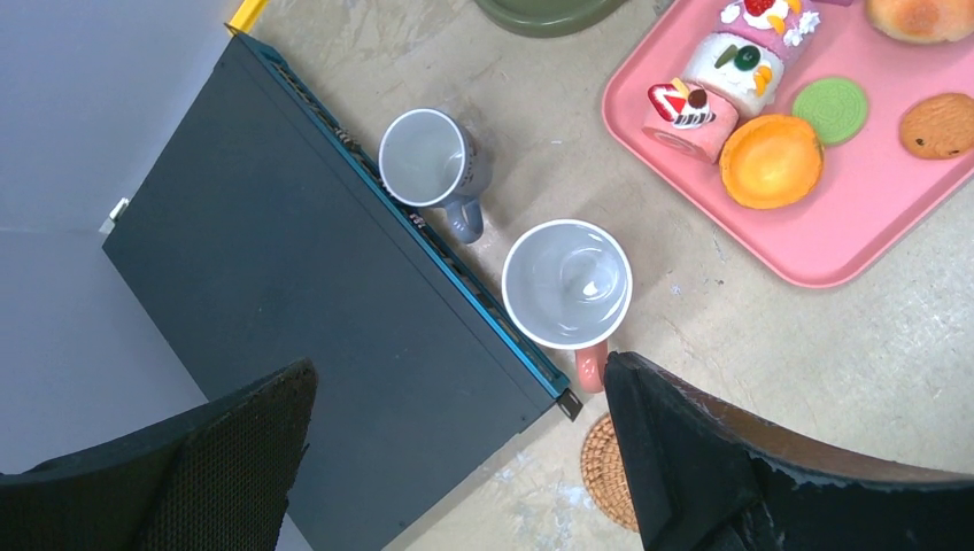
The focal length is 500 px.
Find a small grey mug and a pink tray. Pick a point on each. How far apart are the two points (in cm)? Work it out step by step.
Small grey mug: pixel (434, 169), depth ≈ 35.9 cm
Pink tray: pixel (820, 238), depth ≈ 34.2 cm
Offset across the image ≈ 27.6 cm
Depth offset = 35.9 - 34.2 = 1.7 cm
Distance = sqrt(offset across the image^2 + depth offset^2) = sqrt(27.6^2 + 1.7^2) = 27.7 cm
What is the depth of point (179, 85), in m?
0.537
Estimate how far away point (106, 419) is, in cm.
47.0
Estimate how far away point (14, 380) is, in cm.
44.1
